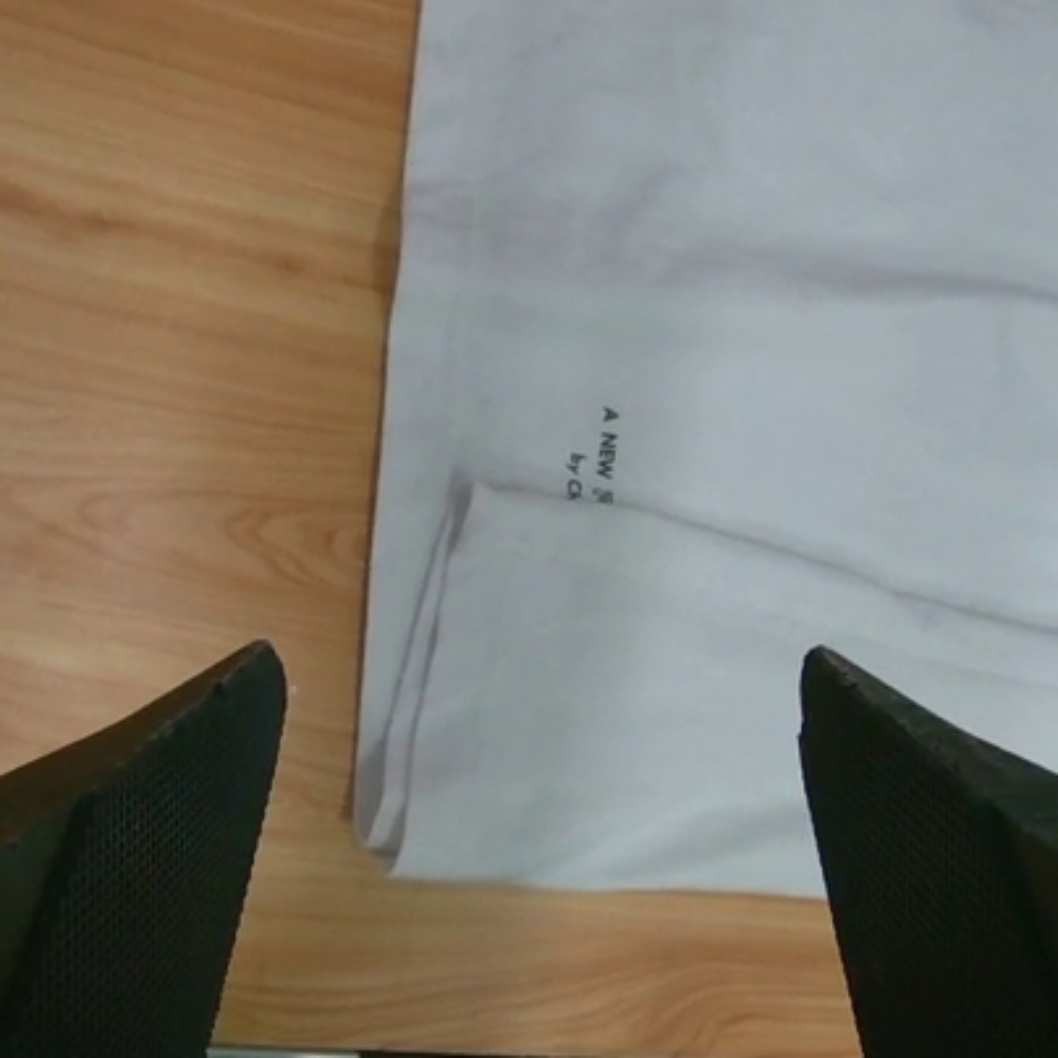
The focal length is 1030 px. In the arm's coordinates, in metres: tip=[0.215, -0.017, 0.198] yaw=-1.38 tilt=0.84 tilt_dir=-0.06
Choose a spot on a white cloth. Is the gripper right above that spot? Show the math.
White cloth: at (891, 268)
Spot straight below the gripper: (389, 568)
Gap right in the image: about 0.182 m
Gap up in the image: about 0.106 m
Image right, in the arm's axes = (cos(yaw), sin(yaw)) = (cos(-1.38), sin(-1.38)) = (0.190, -0.982)
Image up, in the arm's axes = (-sin(yaw), cos(yaw)) = (0.982, 0.190)
Move = gap right * image right + gap up * image up = 0.182 * (0.190, -0.982) + 0.106 * (0.982, 0.190) = (0.139, -0.159) m
Target = tip + move = (0.215, -0.017) + (0.139, -0.159) = (0.354, -0.176) m
Length of the move = sqrt(0.139^2 + (-0.159)^2) = 0.211 m
Lined up (within 0.02 m)? 0.211 >= 0.02, so no
